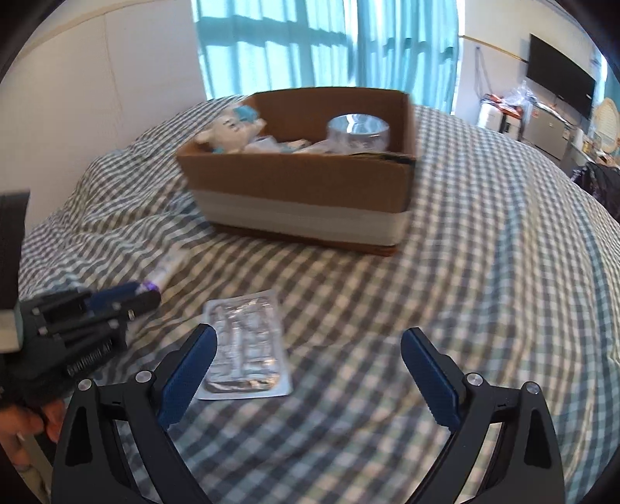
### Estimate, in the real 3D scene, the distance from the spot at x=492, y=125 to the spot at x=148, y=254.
It's about 1892 millimeters.

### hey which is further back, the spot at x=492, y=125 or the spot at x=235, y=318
The spot at x=492, y=125 is farther.

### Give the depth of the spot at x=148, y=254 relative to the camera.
232 millimeters.

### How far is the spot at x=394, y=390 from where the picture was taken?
Around 142 millimeters.

